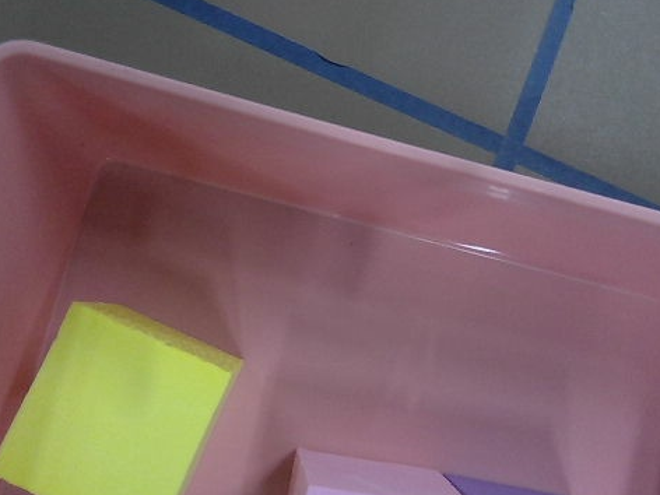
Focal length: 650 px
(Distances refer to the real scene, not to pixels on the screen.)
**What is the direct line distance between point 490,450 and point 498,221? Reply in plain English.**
My estimate is 11.1 centimetres.

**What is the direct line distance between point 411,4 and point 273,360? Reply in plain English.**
My estimate is 18.1 centimetres.

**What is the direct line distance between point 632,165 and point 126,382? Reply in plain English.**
My estimate is 25.0 centimetres.

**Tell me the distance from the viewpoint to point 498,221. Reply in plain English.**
It's 24.9 centimetres away.

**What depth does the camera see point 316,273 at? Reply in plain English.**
Approximately 29.3 centimetres.

